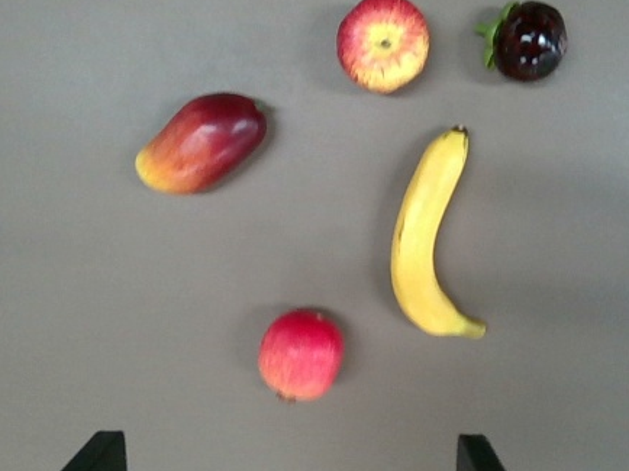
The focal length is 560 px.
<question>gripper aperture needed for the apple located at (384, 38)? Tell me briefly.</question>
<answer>72 millimetres or so.</answer>
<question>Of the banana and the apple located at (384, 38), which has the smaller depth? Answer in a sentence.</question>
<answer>The apple is closer to the camera.</answer>
